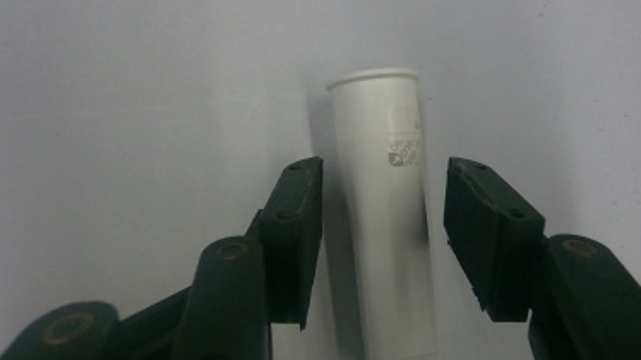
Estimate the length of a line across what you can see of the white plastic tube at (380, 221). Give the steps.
Real span ~ 1.9 cm
Edges: (352, 224), (423, 219)
Apparent span = sqrt((423 - 352)**2 + (224 - 219)**2) = 71 px
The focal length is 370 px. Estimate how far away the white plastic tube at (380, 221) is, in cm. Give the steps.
Depth = focal length * real span / apparent span = 370 * 1.9 / 71 = 9.9 cm
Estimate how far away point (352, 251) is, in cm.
11.9
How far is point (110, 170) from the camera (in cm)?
11.2
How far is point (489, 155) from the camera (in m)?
0.12
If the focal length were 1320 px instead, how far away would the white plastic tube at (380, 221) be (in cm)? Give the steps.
Depth = focal length * real span / apparent span = 1320 * 1.9 / 71 = 35.3 cm
